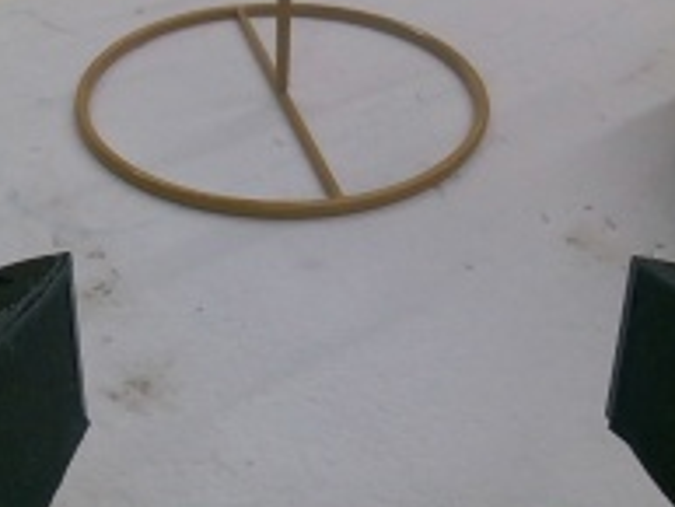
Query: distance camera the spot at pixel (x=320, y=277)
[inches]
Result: About 8.9 in.
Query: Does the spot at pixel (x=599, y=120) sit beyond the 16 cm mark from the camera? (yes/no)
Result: Yes.
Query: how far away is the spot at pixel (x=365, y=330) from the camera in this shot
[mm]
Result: About 210 mm.
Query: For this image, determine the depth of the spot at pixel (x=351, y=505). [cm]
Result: About 16.7 cm.
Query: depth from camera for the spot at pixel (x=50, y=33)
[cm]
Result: About 33.9 cm.
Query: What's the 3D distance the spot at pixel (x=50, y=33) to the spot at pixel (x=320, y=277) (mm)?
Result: About 200 mm.
